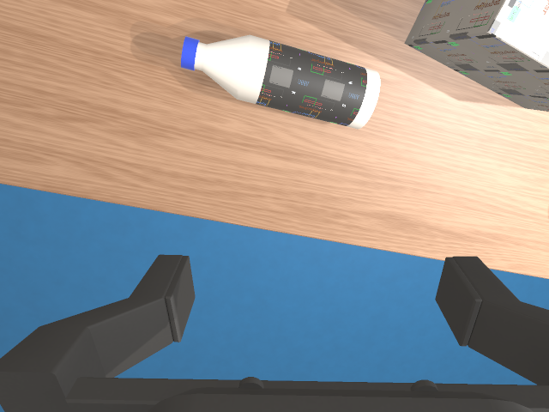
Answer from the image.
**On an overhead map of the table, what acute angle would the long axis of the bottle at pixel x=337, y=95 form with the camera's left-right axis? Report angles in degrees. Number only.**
14

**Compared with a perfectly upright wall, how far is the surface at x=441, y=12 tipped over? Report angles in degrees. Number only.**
0

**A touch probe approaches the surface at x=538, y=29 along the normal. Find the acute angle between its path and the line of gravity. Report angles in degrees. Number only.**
0

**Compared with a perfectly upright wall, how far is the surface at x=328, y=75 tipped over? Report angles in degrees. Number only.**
65

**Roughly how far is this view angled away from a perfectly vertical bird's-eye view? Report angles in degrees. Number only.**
22

